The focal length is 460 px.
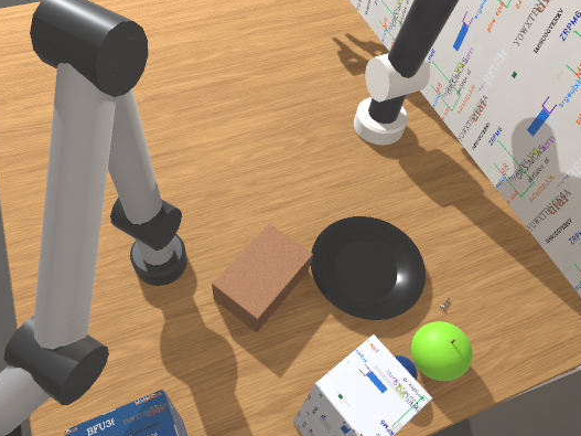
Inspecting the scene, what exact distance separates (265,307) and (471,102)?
0.601 m

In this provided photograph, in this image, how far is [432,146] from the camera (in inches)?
31.66

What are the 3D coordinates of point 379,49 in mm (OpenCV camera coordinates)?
(174, -330, 932)

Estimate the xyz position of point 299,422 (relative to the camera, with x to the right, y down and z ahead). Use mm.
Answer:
(10, 229, 512)

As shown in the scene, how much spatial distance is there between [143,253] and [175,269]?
0.161ft

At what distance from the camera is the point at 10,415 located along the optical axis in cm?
35.6

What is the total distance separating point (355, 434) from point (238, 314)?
0.846 ft

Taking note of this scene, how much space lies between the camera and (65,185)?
33.9 centimetres

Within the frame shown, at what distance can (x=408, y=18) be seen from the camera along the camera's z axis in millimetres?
622

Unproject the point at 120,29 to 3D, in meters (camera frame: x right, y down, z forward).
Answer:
(-0.117, -0.130, 0.320)

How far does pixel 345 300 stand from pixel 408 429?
171 millimetres

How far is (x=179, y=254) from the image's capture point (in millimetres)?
609

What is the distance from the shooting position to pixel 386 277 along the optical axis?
0.655 metres

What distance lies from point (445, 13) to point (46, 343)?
57.2cm

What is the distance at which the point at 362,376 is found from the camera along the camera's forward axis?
0.387m

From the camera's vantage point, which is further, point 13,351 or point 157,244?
point 157,244

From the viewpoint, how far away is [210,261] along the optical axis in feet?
2.123

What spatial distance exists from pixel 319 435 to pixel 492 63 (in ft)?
2.255

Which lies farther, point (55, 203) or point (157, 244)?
point (157, 244)

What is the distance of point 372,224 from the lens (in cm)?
68.9
